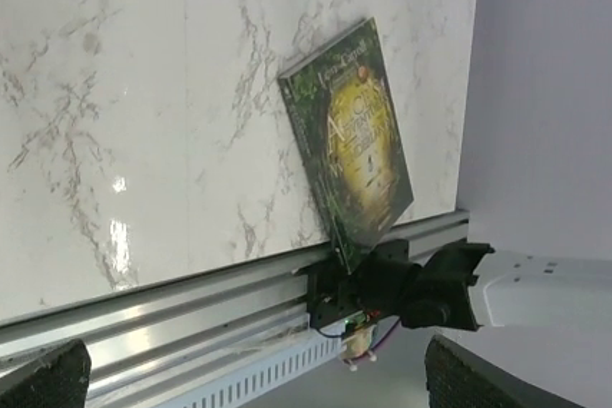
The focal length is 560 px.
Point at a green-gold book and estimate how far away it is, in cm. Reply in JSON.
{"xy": [336, 93], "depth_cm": 52.9}
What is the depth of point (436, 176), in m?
0.76
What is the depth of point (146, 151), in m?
0.40
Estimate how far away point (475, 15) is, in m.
0.76
